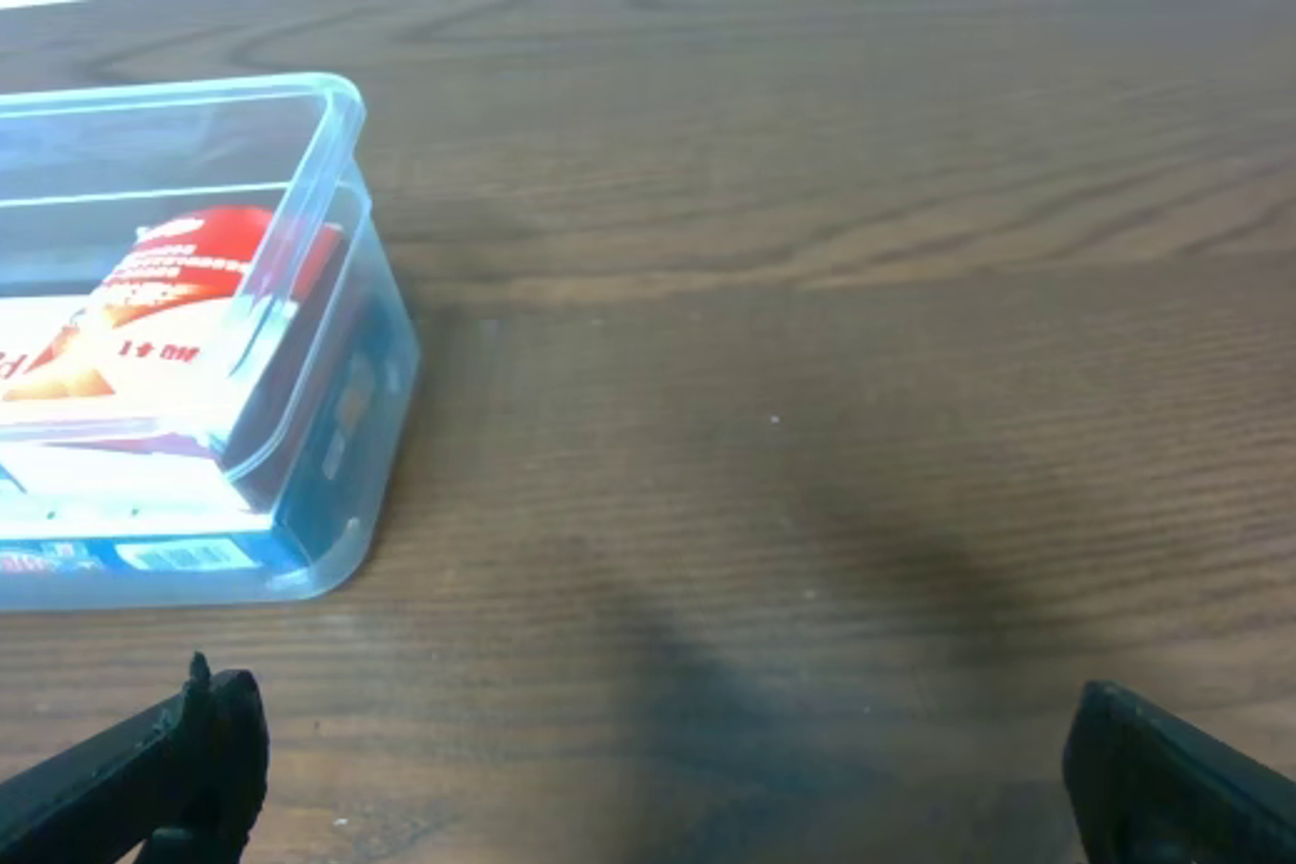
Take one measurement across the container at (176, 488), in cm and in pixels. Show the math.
Physical size ≈ 15.3 cm
Edges: (132, 88), (150, 602)
Apparent size = √((150 − 132)² + (602 − 88)²) = 514 px
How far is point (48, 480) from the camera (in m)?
0.216
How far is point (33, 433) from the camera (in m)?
0.199
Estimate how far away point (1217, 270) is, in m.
0.292
